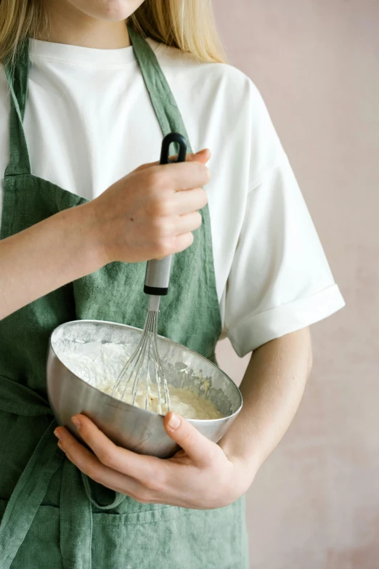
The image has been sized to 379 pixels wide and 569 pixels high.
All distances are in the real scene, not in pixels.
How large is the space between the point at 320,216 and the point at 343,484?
0.62 m

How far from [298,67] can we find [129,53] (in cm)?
52

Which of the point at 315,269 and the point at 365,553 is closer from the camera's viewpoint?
the point at 315,269

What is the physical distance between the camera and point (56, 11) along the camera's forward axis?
2.82ft

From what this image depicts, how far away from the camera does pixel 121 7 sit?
73 centimetres

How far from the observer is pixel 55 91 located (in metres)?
0.85

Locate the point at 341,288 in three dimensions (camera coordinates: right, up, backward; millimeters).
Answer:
(337, -8, -1399)

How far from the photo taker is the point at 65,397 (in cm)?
63

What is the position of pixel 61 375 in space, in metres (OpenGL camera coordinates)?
(-0.13, -0.09, -0.63)

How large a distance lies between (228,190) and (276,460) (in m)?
0.77

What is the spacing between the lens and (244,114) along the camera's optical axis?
869 mm

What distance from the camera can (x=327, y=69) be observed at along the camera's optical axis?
1320 millimetres

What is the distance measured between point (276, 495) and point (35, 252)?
3.33 ft

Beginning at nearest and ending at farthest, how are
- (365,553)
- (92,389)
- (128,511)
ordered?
(92,389) → (128,511) → (365,553)

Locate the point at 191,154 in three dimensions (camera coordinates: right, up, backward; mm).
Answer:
(2, 130, -630)

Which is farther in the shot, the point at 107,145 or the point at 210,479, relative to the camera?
the point at 107,145

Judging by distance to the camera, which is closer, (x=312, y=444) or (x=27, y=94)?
(x=27, y=94)

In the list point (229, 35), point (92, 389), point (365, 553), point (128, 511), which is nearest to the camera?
point (92, 389)

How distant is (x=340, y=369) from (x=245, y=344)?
0.60 metres

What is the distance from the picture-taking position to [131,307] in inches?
31.8

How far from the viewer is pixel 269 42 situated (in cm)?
128

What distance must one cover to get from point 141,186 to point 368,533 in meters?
1.25

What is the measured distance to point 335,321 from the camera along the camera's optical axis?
140 cm
